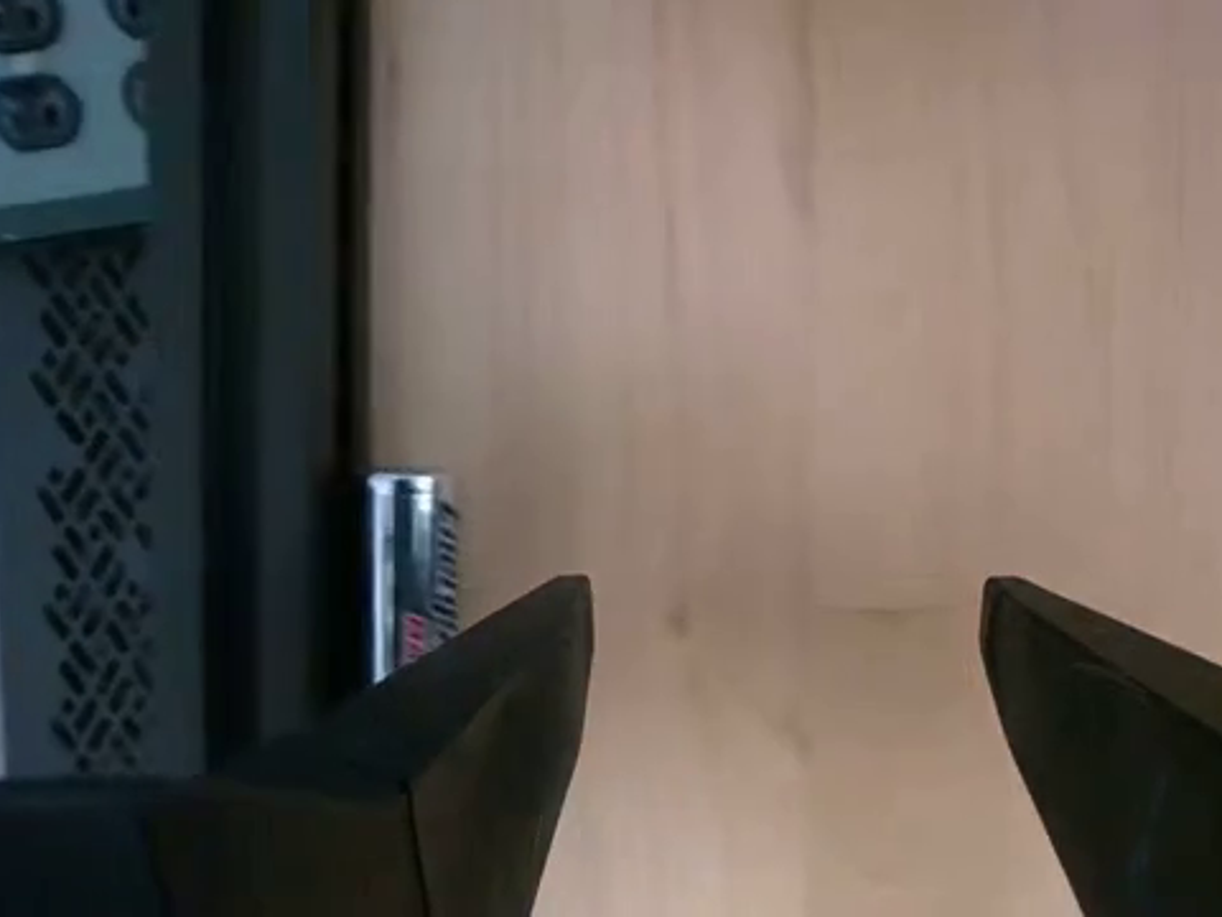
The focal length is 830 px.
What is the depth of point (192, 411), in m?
0.096
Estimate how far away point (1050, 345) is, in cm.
12.7
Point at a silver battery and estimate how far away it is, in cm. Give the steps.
Location: (408, 495)
Opposite edges: (370, 576), (456, 576)
Apparent size = 456 - 370 = 86 px
Physical size: about 1.2 cm
Distance from the camera = focal length * physical size / apparent size = 830 * 1.2 / 86 = 11.6 cm
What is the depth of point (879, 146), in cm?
12.4
